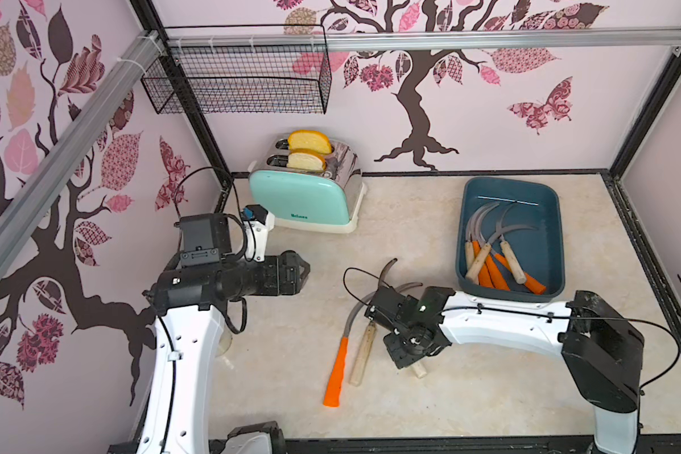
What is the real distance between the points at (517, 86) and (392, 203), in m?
0.453
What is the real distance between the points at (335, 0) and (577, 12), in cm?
53.8
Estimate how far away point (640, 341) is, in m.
0.516
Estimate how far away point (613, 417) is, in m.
0.559
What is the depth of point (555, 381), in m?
0.860
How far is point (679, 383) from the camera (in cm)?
85.1
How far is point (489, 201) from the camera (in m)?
1.164
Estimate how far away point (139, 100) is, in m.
0.859
